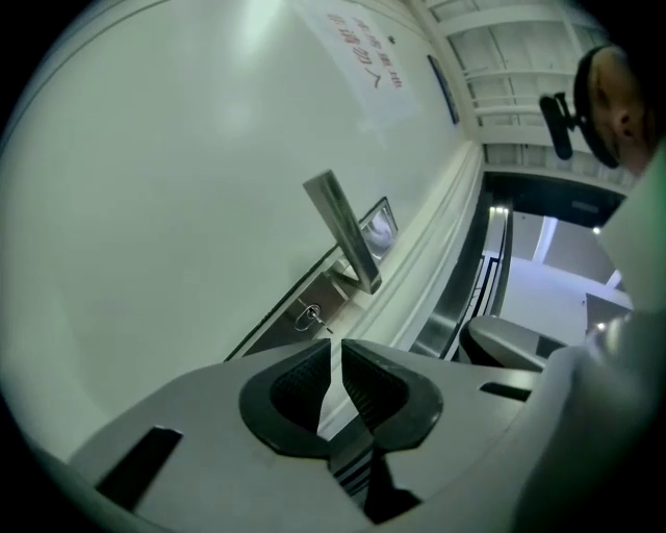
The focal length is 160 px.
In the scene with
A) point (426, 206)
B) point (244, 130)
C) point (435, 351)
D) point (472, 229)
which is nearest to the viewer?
point (244, 130)

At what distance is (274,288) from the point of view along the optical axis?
0.516ft

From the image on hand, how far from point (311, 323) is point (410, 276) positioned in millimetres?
178

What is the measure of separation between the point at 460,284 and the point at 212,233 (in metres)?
0.628

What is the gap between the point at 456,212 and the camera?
341mm

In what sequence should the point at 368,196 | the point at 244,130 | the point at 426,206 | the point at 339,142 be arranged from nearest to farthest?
the point at 244,130, the point at 339,142, the point at 368,196, the point at 426,206

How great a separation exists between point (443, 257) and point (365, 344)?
12.09 inches

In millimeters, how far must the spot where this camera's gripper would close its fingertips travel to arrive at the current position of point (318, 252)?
101

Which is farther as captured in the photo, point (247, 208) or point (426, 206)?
point (426, 206)

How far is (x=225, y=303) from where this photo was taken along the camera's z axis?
0.130m

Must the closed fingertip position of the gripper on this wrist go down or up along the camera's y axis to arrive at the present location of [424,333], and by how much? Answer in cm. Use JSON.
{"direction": "down", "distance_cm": 15.0}

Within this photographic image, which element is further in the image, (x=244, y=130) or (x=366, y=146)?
(x=366, y=146)

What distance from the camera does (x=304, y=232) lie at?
163mm

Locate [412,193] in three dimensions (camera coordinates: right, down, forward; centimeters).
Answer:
(14.8, -13.8, 26.9)

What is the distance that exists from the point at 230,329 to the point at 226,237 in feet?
0.300

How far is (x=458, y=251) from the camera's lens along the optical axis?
49.9 centimetres

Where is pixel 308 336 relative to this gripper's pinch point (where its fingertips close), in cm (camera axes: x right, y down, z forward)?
(-4.1, 3.6, 7.3)

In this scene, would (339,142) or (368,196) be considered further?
(368,196)

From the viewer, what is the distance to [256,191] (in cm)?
12.4

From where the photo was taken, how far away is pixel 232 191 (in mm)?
112

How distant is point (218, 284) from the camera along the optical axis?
0.403 feet

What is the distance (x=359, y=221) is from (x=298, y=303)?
0.129m

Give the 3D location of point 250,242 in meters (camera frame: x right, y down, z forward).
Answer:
(-0.078, -0.021, 0.133)

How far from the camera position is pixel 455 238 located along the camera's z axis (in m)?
0.327

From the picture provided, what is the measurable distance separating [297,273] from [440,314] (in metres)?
0.465

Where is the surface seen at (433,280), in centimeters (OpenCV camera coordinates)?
(19.5, 3.1, 28.4)

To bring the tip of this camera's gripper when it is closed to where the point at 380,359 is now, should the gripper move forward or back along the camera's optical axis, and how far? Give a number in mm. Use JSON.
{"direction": "back", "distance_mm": 33}
